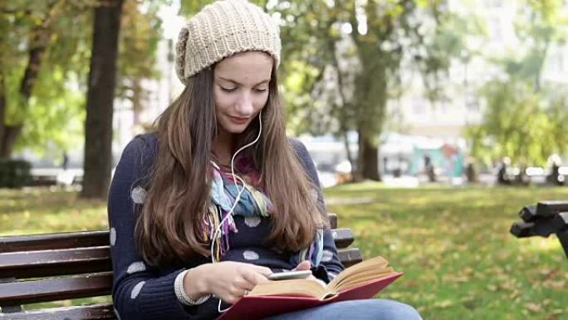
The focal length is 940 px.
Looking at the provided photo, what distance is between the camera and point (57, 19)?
1523 centimetres

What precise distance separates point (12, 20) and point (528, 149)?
70.2 feet

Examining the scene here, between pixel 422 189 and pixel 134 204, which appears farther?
pixel 422 189

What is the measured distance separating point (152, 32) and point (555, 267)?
490 inches

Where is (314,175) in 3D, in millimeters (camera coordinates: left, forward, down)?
(-99, 3096, 52)

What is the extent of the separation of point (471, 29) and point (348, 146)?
12.4 metres

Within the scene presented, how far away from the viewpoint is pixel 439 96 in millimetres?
26875

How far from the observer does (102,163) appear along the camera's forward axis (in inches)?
536

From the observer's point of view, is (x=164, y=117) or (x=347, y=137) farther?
(x=347, y=137)

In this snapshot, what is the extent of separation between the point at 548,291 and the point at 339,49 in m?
20.6

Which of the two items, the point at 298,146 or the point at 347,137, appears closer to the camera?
the point at 298,146

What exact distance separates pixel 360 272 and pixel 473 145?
35364mm

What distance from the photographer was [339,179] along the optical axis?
3691 cm

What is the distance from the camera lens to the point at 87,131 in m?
13.8

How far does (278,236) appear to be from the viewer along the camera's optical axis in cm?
277

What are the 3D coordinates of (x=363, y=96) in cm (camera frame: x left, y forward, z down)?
(-238, 2828, -192)

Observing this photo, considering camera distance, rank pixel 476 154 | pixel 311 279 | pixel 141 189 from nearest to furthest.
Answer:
pixel 311 279 → pixel 141 189 → pixel 476 154

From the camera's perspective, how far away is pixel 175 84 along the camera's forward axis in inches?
120

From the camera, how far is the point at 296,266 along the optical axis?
9.49 feet

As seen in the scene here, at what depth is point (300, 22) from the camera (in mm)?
14891

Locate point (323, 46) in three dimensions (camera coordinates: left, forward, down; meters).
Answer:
(-1.04, 24.78, -2.97)

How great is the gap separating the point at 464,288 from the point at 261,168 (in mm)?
4250

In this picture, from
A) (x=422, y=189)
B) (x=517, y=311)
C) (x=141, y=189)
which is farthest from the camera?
(x=422, y=189)
